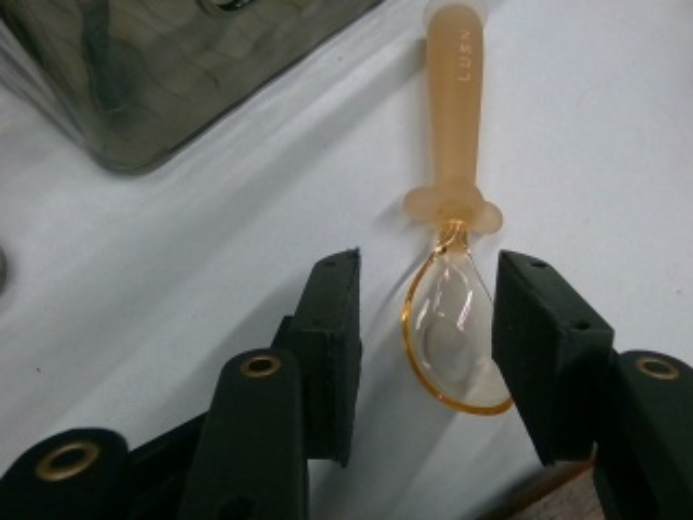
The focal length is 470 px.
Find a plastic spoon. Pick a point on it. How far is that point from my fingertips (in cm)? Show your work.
Where the fingertips would meet: pixel (427, 290), depth ≈ 11.4 cm
Plastic spoon: pixel (447, 317), depth ≈ 10.4 cm
Forward = object depth - fingertip depth = 10.4 - 11.4 = -1.0 cm
Right of the fingertips ≈ 0.4 cm
Down from the fingertips ≈ 0.5 cm
Distance = √(forward² + right² + down²) = √((-1.0)² + 0.4² + 0.5²) = 1.2 cm
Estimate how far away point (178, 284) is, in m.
0.11
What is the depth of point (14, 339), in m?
0.10
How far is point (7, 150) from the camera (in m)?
0.12
